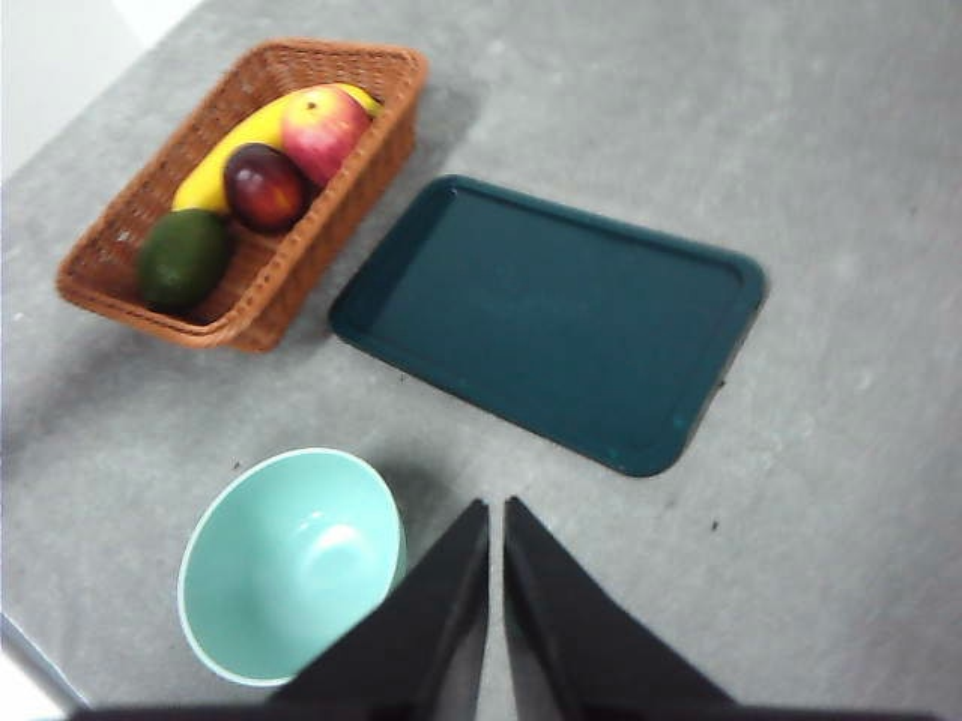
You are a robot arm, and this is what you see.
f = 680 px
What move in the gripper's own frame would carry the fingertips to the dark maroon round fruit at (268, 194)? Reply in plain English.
To bring the fingertips to the dark maroon round fruit at (268, 194), the gripper must move 167 mm to the left, 3 mm up and 410 mm forward.
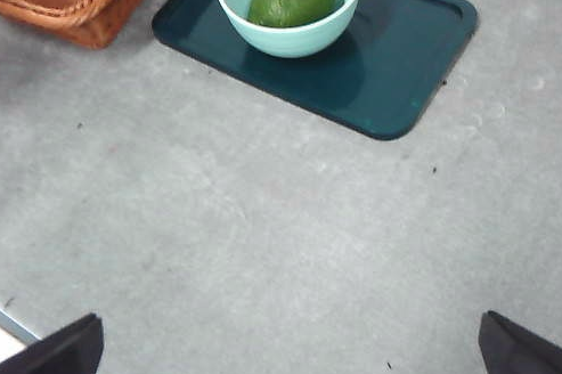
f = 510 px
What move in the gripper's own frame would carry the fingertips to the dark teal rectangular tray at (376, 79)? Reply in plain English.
To bring the fingertips to the dark teal rectangular tray at (376, 79), the gripper must move 72 mm to the right, 15 mm up and 339 mm forward.
